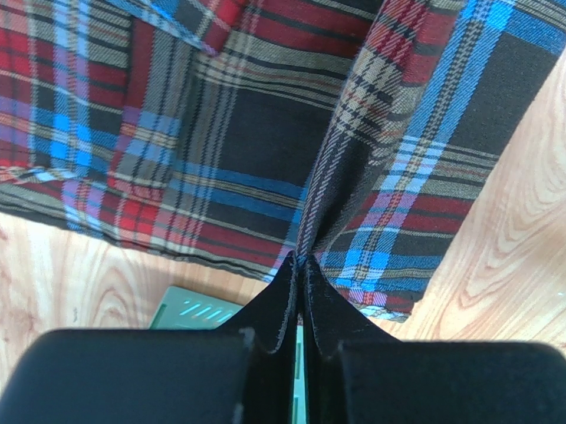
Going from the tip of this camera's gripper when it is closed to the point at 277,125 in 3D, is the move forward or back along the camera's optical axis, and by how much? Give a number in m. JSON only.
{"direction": "forward", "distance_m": 0.030}

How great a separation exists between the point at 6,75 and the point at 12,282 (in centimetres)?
12.9

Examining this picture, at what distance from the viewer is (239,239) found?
0.693ft

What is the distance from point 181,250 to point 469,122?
0.160 m

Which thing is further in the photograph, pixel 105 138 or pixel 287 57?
pixel 105 138

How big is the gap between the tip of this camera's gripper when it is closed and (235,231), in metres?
0.069

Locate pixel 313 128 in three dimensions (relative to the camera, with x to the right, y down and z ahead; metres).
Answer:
(0.014, -0.039, 0.178)

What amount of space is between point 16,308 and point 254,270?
0.161 meters

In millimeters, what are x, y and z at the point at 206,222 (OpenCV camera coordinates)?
(-41, 6, 208)

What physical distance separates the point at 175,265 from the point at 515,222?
189 mm

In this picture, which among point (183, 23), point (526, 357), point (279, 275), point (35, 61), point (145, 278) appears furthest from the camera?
point (145, 278)

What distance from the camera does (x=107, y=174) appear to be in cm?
19.6

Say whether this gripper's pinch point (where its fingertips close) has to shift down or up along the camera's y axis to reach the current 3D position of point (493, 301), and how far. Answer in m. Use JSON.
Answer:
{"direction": "down", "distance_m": 0.033}

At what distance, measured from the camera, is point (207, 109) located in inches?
6.99

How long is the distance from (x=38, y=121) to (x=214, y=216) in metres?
0.094

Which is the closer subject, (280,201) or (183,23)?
(183,23)

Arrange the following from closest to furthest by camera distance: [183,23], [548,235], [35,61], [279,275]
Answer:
[279,275], [183,23], [35,61], [548,235]

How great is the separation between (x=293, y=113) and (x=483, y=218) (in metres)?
0.112

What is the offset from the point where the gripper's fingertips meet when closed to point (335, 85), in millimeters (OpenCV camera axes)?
(16, -76, 18)

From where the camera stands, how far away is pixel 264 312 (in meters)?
0.089

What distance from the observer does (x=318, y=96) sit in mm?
170

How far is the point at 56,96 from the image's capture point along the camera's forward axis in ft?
0.592

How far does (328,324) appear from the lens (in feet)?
0.265

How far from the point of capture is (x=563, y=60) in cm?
15.4

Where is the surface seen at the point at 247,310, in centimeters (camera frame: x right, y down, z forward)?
(-0.8, 2.4, 9.2)

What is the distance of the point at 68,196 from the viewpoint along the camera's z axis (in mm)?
206

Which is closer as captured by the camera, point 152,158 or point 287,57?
point 287,57
